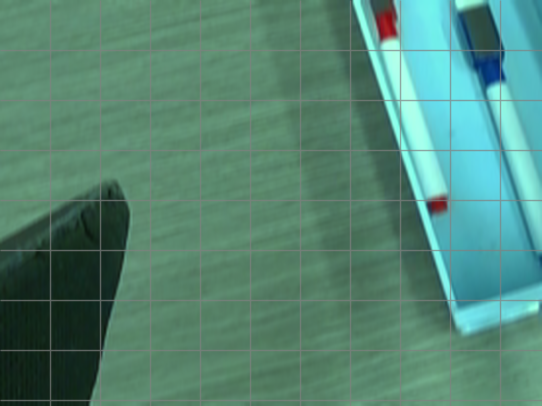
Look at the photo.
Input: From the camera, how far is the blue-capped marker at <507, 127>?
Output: 28 centimetres
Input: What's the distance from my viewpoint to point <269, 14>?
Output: 32 centimetres
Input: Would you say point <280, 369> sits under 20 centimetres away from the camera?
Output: Nope
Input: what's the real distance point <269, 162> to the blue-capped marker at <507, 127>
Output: 9 centimetres
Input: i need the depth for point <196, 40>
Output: 32 centimetres
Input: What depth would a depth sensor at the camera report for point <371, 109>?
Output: 31 centimetres
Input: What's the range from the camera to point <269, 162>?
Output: 31 centimetres
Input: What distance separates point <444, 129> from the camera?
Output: 30 centimetres
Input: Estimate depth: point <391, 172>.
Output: 30 centimetres
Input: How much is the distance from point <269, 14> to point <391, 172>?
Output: 9 centimetres
